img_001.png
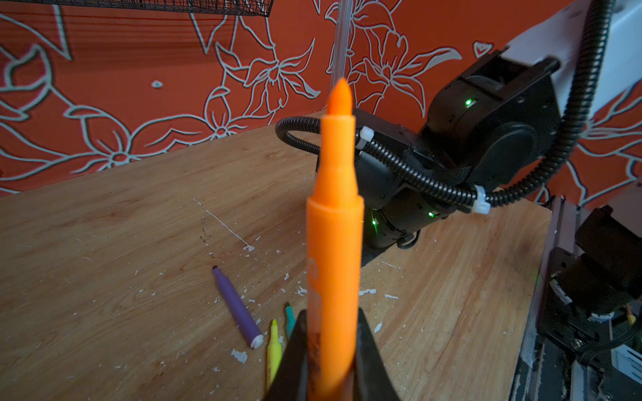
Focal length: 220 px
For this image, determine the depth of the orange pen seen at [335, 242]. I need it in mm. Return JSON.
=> {"answer_mm": 60}
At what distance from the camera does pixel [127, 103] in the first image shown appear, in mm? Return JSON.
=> {"answer_mm": 457}
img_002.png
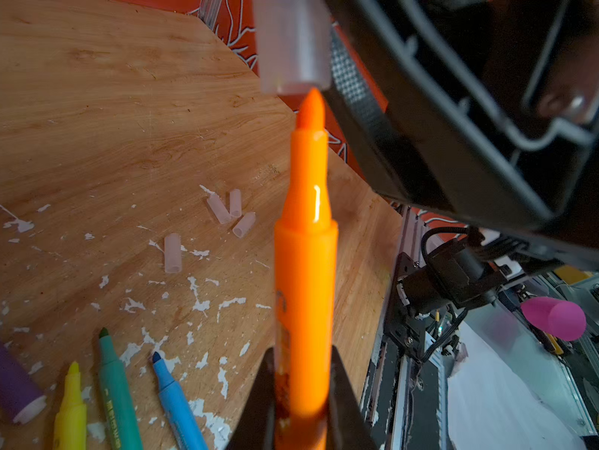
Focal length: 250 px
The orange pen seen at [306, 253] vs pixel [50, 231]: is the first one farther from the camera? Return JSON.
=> {"answer": false}
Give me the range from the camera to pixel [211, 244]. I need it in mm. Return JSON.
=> {"answer_mm": 292}
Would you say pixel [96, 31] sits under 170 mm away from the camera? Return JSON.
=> {"answer": false}
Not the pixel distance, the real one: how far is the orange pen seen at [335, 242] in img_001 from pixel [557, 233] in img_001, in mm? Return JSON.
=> {"answer_mm": 601}
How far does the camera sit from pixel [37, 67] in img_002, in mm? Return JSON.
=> {"answer_mm": 290}
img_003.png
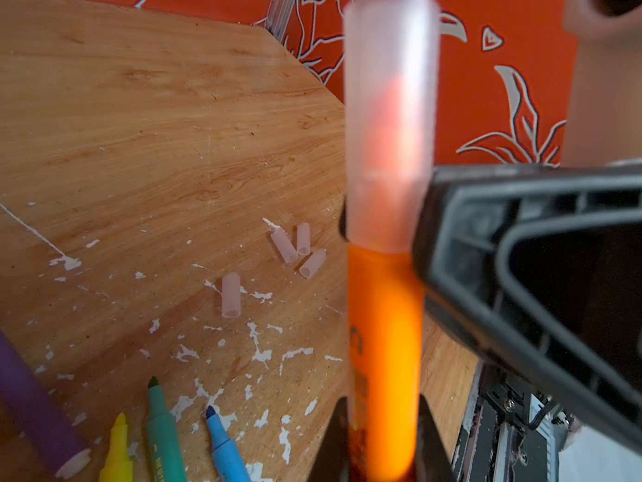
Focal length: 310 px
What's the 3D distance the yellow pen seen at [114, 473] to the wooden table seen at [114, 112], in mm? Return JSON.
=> {"answer_mm": 334}
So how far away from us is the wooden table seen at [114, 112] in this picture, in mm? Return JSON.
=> {"answer_mm": 386}
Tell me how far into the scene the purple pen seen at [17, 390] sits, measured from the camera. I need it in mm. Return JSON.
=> {"answer_mm": 209}
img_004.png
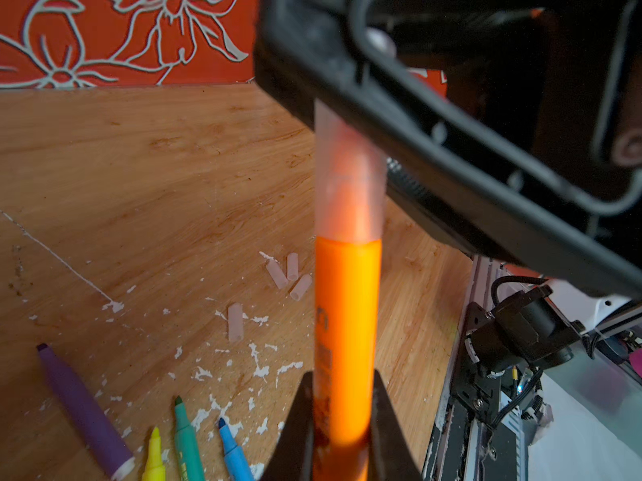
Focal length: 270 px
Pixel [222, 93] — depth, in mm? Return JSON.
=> {"answer_mm": 631}
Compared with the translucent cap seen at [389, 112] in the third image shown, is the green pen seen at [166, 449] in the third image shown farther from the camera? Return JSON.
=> {"answer": true}
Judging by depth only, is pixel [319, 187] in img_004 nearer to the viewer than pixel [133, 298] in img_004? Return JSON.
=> {"answer": true}
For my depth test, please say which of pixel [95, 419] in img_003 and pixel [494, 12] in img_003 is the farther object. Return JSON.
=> {"answer": "pixel [494, 12] in img_003"}
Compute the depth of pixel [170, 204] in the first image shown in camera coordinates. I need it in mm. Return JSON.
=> {"answer_mm": 411}
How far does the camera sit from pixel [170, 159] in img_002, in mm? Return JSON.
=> {"answer_mm": 326}
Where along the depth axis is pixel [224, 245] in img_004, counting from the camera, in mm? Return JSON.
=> {"answer_mm": 374}
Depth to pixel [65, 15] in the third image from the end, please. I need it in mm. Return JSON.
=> {"answer_mm": 366}
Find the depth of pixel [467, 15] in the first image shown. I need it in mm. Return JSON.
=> {"answer_mm": 547}
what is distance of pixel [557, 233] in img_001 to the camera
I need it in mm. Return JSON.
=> {"answer_mm": 444}
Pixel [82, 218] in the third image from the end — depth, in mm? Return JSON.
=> {"answer_mm": 230}
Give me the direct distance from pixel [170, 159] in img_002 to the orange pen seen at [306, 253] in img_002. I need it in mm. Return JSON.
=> {"answer_mm": 330}
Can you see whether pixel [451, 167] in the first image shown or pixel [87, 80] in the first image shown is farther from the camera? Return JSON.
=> {"answer": "pixel [87, 80] in the first image shown"}
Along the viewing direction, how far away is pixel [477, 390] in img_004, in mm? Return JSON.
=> {"answer_mm": 380}
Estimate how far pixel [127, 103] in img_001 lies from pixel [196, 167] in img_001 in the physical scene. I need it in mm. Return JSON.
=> {"answer_mm": 169}
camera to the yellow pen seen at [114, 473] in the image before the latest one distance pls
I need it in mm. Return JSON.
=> {"answer_mm": 200}
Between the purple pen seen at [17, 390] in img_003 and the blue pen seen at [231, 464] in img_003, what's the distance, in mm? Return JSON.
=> {"answer_mm": 125}
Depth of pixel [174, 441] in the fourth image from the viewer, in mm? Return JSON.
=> {"answer_mm": 235}
